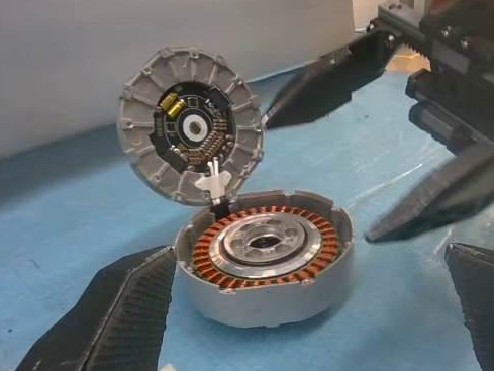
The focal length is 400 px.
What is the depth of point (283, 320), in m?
0.184
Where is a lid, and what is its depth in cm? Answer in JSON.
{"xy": [189, 123], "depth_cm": 23.2}
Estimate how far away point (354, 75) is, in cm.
19.4
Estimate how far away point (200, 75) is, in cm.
22.8
